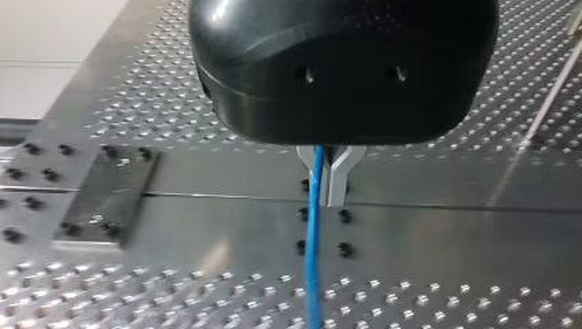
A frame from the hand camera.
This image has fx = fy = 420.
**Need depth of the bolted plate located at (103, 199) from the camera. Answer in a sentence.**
The camera sees the bolted plate located at (103, 199) at a depth of 32.4 centimeters.

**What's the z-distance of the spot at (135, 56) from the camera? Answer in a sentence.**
The photo places the spot at (135, 56) at a depth of 47.1 centimeters.

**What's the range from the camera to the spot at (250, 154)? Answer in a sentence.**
In camera coordinates, the spot at (250, 154) has a depth of 36.6 centimeters.

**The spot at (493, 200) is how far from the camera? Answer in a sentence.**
The spot at (493, 200) appears at a camera distance of 33.1 centimeters.

